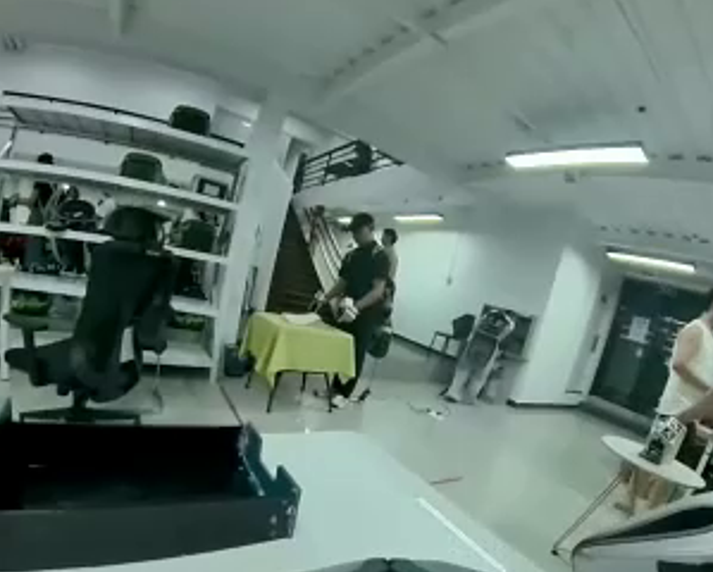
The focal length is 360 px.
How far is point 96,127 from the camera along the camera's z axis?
8.299 feet

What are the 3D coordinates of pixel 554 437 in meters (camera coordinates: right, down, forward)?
(2.367, 1.704, 3.620)

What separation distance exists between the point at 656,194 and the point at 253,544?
4710 millimetres

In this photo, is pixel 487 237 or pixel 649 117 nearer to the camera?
pixel 649 117

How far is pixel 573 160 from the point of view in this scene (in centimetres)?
272.5

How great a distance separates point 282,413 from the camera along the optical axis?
2.565m

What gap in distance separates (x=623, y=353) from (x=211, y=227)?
6827 mm

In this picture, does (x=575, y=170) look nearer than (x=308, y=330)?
No

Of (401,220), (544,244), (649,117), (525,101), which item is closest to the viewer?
(649,117)

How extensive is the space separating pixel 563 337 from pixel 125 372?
217.66 inches

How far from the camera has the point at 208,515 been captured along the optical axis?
214 millimetres

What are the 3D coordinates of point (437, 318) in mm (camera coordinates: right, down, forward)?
(1359, 513, 5998)

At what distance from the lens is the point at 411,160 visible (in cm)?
434.2

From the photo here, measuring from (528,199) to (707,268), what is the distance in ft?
9.671

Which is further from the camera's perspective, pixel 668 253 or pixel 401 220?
pixel 401 220

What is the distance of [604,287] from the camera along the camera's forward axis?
5.542m

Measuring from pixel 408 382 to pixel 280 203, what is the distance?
3307 millimetres

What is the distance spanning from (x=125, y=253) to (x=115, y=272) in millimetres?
91

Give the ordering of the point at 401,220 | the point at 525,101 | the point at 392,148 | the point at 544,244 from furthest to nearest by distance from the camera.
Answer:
the point at 401,220
the point at 544,244
the point at 392,148
the point at 525,101

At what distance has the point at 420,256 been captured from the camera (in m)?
6.529

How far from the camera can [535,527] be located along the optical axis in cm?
165.3

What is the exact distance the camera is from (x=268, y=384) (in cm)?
315.2

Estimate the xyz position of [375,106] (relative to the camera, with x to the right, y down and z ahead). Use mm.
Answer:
(174, -1903, 3815)
